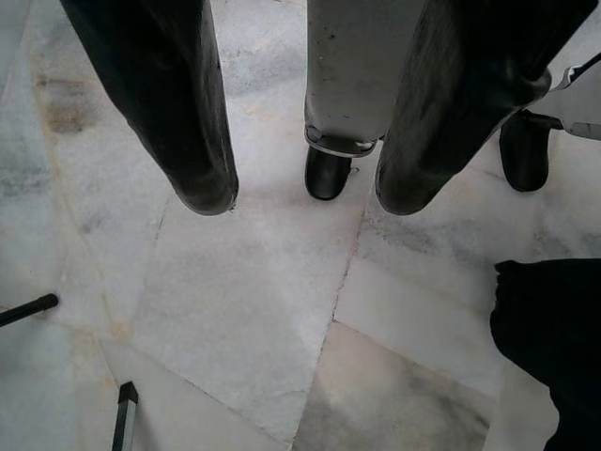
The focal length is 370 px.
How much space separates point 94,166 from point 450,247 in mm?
606

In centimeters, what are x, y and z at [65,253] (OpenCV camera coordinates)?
(-40.2, 3.9, 62.9)

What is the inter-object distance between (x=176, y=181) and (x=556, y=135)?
67.8cm

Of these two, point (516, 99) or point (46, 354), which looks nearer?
point (516, 99)

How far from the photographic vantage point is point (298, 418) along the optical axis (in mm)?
606

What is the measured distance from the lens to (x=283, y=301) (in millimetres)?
608

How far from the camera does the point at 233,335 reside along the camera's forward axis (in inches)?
24.08

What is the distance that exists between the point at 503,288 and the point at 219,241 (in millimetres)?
453

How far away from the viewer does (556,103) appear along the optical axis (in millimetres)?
452

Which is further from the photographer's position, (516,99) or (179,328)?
(179,328)

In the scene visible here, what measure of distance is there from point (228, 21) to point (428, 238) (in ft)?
1.577

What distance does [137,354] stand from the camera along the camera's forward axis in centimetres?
61.8

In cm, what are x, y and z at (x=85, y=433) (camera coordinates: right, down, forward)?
(-36.2, 34.0, 61.8)

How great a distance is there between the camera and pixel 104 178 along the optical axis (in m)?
0.629

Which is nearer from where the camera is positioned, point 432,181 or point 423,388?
point 432,181

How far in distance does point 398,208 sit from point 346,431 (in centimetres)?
60.7

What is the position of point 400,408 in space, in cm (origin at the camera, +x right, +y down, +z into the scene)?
(15.9, 28.8, 60.2)

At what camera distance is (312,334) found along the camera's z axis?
1.988 feet

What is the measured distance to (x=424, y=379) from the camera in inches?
23.65

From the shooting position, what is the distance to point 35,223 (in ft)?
2.072

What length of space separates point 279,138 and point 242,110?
0.076m
